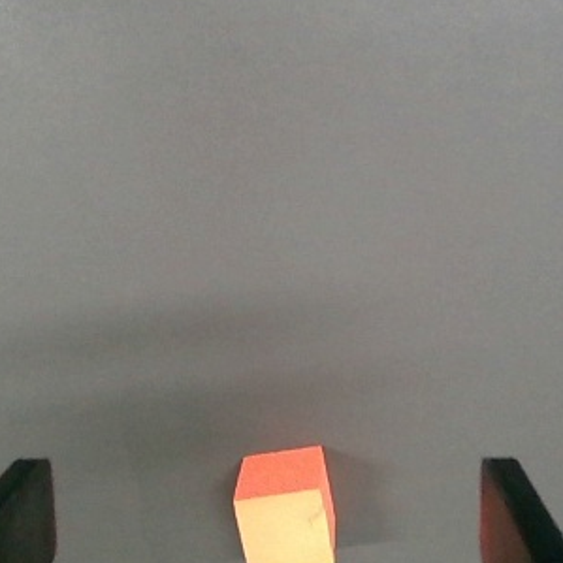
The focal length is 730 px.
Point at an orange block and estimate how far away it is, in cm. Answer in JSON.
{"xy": [281, 498], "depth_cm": 49.2}
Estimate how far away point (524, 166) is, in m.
0.500
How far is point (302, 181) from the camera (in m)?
0.508
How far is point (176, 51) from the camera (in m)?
0.494
